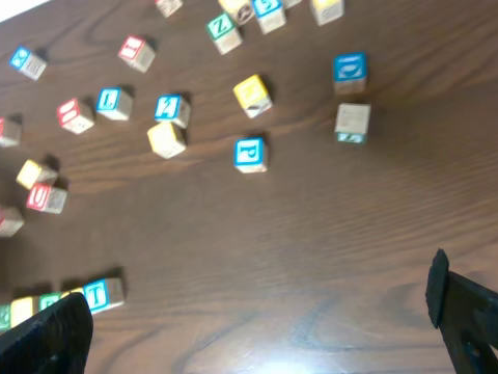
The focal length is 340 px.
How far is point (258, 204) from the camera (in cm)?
37.8
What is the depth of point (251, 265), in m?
0.365
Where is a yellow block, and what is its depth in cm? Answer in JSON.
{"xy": [250, 91], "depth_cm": 37.6}
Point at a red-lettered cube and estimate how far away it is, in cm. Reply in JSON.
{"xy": [75, 114], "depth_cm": 43.7}
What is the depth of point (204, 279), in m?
0.375
